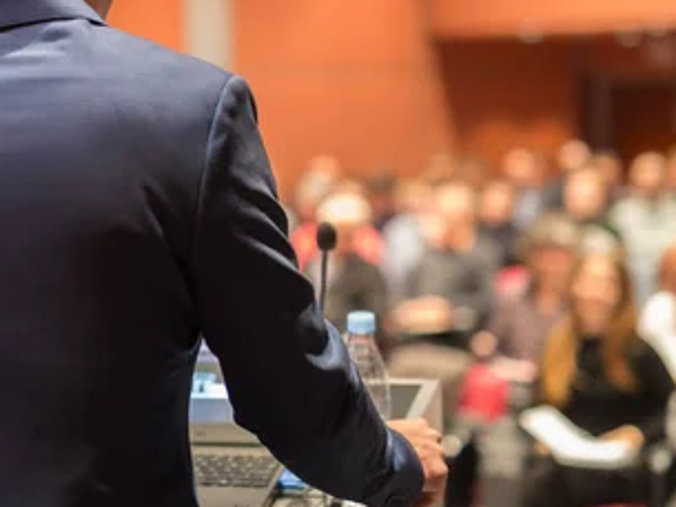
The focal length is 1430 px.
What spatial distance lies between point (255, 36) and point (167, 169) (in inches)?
401

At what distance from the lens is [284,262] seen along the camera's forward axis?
1.27 metres

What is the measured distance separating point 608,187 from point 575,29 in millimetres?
3120

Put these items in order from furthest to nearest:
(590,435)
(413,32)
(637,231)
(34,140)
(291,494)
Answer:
(413,32) > (637,231) > (590,435) > (291,494) > (34,140)

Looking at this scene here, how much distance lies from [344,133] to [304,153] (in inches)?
29.2

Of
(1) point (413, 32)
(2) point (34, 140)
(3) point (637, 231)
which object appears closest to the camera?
(2) point (34, 140)

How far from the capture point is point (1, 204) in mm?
1204

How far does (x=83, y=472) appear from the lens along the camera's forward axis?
122 cm

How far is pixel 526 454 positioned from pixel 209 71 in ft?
11.9

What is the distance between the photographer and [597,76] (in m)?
15.0

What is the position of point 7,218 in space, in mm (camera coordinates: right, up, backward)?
(-281, 30, -1202)

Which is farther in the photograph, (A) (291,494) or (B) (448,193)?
(B) (448,193)

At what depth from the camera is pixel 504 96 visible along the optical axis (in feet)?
46.7

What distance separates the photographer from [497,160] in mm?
14134

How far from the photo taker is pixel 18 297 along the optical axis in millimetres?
1202

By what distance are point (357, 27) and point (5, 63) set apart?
11.6m

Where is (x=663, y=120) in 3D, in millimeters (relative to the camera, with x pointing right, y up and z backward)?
(3259, 1339, -14661)

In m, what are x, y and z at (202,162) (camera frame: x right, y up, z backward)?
(-0.12, 0.08, -1.22)

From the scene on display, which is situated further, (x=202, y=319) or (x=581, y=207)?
(x=581, y=207)

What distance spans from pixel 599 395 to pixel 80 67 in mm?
3626

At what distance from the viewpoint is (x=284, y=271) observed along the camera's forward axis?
4.17 ft

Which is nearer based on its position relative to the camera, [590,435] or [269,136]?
[590,435]

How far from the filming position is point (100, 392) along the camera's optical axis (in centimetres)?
122
